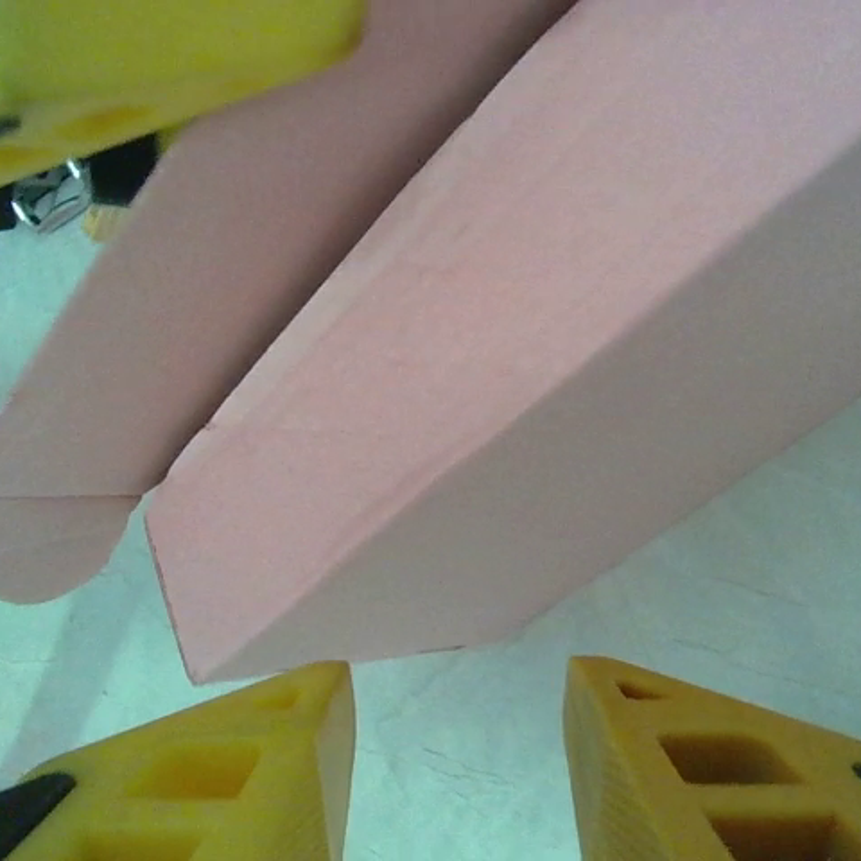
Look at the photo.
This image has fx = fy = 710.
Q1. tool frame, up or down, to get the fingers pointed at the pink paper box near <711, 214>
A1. up

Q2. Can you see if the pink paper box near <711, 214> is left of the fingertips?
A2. no

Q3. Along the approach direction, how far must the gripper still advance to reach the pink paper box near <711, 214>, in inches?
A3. 0.7 in

